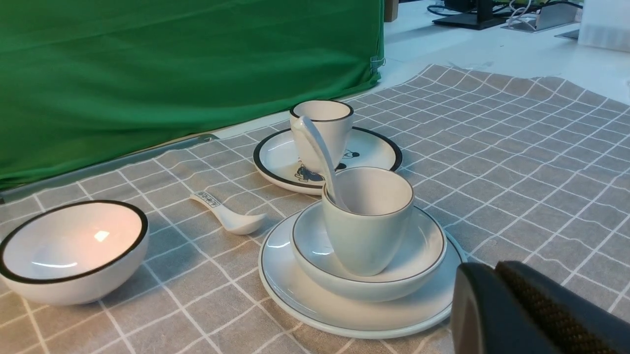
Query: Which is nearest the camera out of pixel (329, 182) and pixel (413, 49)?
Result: pixel (329, 182)
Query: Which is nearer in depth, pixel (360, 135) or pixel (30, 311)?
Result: pixel (30, 311)
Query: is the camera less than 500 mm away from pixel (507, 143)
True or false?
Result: False.
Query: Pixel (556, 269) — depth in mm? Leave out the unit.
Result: 408
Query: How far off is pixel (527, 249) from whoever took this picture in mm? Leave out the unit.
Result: 433
